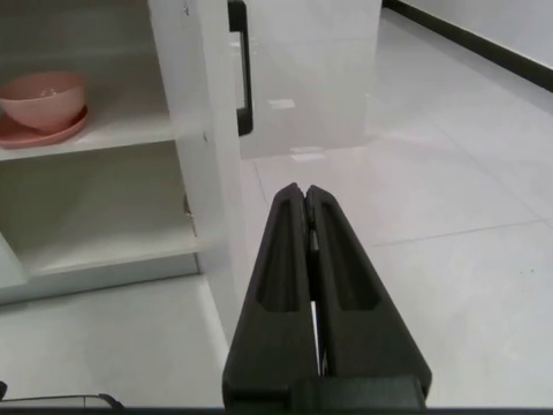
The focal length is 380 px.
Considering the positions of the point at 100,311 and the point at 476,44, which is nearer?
the point at 100,311

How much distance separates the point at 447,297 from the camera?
893 millimetres

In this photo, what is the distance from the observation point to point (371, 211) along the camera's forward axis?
1.139 metres

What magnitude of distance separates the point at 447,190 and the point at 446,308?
45.8cm

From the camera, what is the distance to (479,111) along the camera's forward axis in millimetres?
1574

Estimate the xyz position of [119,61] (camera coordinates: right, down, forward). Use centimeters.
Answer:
(-39.2, -36.3, 93.2)

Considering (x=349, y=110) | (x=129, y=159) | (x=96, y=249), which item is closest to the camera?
(x=96, y=249)

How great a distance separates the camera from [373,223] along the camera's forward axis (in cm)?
110.0

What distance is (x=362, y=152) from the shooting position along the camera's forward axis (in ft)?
4.507

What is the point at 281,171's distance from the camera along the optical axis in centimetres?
130.3

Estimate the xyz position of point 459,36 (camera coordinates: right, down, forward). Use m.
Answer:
(1.047, -0.982, 2.137)

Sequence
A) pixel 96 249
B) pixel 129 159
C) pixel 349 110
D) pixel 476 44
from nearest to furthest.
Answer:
1. pixel 96 249
2. pixel 129 159
3. pixel 349 110
4. pixel 476 44

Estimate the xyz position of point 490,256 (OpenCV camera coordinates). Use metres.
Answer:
(0.561, 0.129, 0.981)

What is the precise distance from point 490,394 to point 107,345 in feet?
2.626

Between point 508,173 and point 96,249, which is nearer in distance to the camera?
point 96,249

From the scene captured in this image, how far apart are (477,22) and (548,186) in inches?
48.83

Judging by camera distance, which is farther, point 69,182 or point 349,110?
point 349,110

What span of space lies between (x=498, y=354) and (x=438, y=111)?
3.589 feet

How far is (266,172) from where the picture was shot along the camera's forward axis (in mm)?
1300

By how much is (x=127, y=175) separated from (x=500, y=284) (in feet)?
3.311

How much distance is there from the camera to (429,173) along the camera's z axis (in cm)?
126.6

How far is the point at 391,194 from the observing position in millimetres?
1196

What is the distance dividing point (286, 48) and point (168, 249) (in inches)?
28.12
